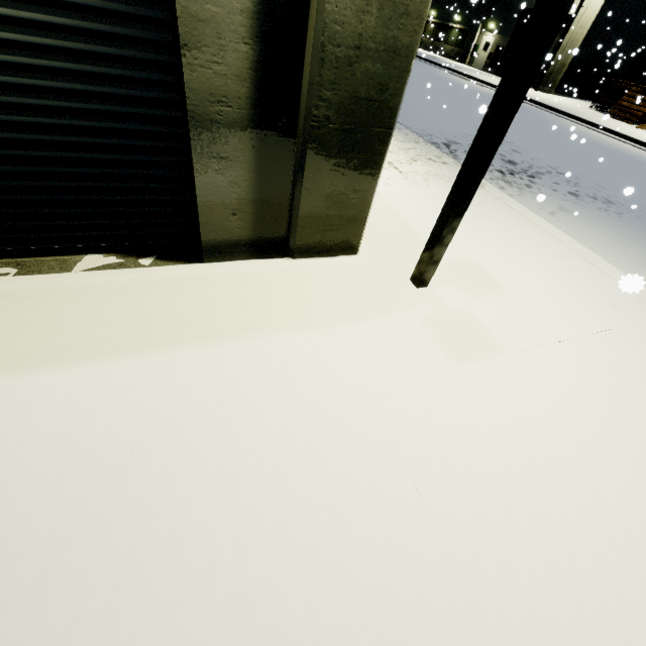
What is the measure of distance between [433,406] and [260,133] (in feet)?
9.92

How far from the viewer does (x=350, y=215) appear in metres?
3.89

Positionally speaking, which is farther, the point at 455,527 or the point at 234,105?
the point at 234,105

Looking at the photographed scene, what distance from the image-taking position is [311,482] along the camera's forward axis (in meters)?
2.25

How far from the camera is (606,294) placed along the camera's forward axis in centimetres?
482

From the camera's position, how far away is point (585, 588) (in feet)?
6.86

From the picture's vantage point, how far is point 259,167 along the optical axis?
3328 millimetres

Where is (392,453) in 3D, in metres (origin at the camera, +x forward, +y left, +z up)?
(2.50, -0.54, -1.01)

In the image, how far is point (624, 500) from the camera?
101 inches

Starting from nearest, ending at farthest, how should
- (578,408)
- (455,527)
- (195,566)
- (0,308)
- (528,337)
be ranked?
(195,566) < (455,527) < (0,308) < (578,408) < (528,337)

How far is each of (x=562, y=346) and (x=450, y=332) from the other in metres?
1.41

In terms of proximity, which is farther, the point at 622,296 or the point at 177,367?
the point at 622,296

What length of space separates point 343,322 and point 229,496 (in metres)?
1.92

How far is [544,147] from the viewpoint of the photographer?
12.5 m

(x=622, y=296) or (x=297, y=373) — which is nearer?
(x=297, y=373)

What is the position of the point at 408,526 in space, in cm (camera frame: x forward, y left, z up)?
(216, -57, -136)

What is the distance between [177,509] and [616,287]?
255 inches

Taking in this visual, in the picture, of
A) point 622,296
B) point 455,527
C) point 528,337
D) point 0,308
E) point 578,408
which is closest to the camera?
point 455,527

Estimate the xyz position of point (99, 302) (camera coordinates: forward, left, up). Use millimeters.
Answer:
(3051, 2112, 195)

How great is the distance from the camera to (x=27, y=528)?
5.97 ft

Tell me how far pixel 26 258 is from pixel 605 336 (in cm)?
682

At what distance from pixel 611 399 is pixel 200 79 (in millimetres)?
4908

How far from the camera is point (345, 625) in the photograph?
69.6 inches
